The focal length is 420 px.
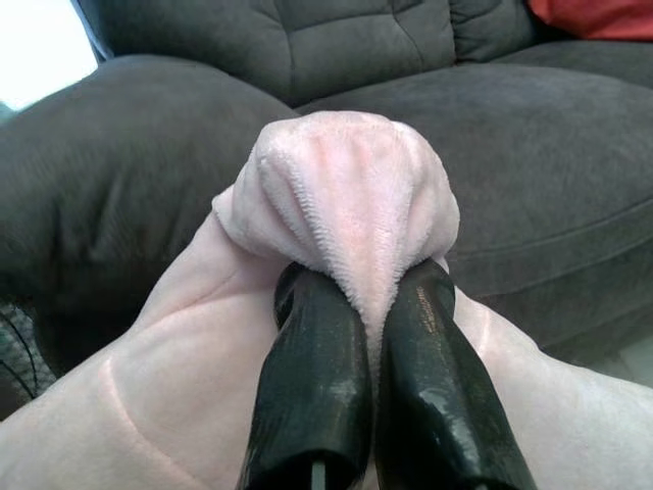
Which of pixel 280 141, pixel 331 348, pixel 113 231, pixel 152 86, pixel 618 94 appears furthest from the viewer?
pixel 618 94

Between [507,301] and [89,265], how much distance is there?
0.34 meters

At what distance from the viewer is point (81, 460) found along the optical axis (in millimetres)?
108

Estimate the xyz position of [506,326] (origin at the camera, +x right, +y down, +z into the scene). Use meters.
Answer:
(0.059, 0.029, 0.138)

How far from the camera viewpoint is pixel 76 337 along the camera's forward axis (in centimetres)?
25.4

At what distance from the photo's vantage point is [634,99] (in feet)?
1.62

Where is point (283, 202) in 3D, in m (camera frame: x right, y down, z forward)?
(-0.009, -0.007, 0.080)

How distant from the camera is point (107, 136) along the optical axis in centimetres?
22.2

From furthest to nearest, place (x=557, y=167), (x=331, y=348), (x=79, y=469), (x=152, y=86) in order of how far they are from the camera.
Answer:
1. (x=557, y=167)
2. (x=152, y=86)
3. (x=79, y=469)
4. (x=331, y=348)

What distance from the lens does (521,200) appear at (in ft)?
1.27

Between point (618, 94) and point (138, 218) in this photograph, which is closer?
point (138, 218)

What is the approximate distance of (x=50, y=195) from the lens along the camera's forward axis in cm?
20.3

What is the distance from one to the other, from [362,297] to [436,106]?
50.1 cm

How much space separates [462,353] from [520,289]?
1.197 ft

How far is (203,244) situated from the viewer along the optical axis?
12.5 centimetres

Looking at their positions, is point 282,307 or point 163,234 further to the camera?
point 163,234

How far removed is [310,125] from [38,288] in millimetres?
204

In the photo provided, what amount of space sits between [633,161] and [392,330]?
48.1 cm

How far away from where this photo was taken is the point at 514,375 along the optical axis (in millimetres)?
125

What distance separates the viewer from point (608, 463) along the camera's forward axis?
0.13m

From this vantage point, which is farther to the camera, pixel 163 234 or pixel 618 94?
pixel 618 94

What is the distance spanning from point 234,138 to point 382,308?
7.81 inches

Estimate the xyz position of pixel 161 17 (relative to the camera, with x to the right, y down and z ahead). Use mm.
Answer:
(-258, -342, 634)
